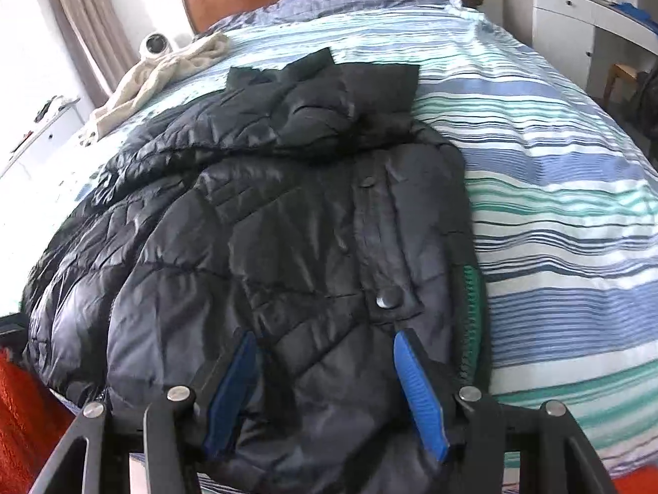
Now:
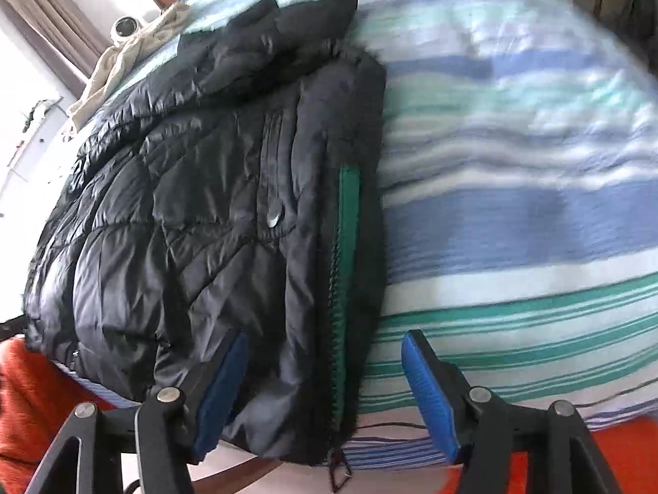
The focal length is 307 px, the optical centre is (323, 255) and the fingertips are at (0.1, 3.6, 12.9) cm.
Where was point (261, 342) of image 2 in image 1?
[388, 424]
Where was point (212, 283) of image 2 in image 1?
[324, 360]
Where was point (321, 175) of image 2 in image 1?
[450, 270]
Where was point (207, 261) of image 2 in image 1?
[314, 335]
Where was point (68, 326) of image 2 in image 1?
[92, 364]
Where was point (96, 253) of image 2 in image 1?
[151, 295]
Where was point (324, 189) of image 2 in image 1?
[453, 284]
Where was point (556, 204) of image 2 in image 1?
[602, 301]
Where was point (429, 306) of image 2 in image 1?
[523, 387]
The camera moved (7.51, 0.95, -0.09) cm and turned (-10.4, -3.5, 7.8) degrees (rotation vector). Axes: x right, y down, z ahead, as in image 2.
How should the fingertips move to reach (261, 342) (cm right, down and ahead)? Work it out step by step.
Same point in image 1: (388, 424)
Lens distortion: too large to triangulate
Depth ≈ 13.6 cm
Right of the camera ≈ -2.8 cm
Down from the camera ≈ 4.1 cm
Offset = (right, down, depth) - fingertips = (-2.8, 4.1, 13.6) - (0.1, 3.6, 12.9) = (-2.9, 0.5, 0.7) cm
Between the fingers? maybe
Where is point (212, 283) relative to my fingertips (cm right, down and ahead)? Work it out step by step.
Same point in image 1: (324, 360)
Lens distortion: small
With the camera's turn undone = (324, 360) rotated by (10.4, 3.5, -7.8) degrees = (352, 299)
Disparity in x = 352 - 212 = 140 px
Pixels from centre = 352 - 323 = 29 px
Depth = (focal length * move right - pixels from centre * move ahead) / disparity = (307 * 7.51 - 29 * (-0.09)) / 140 = (2305.57 - (-2.61)) / 140 = 2308.18 / 140 = 16.5 cm
Right of the camera ≈ -6.3 cm
Down from the camera ≈ 1.6 cm
Offset = (right, down, depth) - fingertips = (-6.3, 1.6, 16.5) - (0.1, 3.6, 12.9) = (-6.4, -2.0, 3.6) cm
Between the fingers? no
